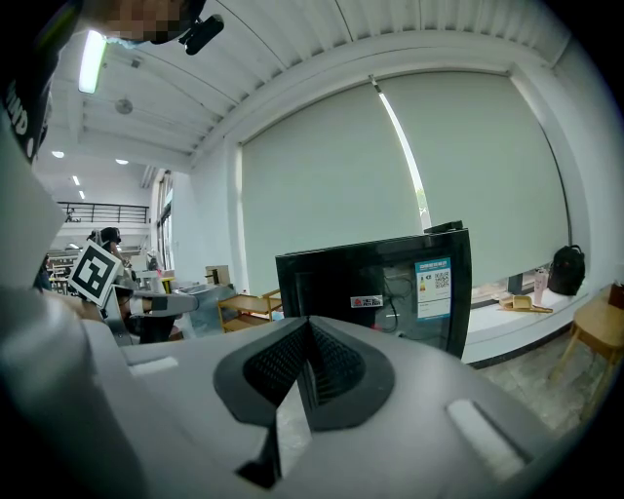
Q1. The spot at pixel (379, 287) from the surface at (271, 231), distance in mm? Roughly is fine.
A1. 1237

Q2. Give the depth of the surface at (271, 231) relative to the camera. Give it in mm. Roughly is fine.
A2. 1350

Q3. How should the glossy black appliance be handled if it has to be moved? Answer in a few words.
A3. Keep it level, using both hands

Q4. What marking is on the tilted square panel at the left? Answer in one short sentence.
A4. It has a black-and-white square marker pattern, like a fiducial tag.

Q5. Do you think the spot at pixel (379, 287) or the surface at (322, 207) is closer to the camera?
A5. spot at pixel (379, 287)

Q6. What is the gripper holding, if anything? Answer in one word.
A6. Nothing

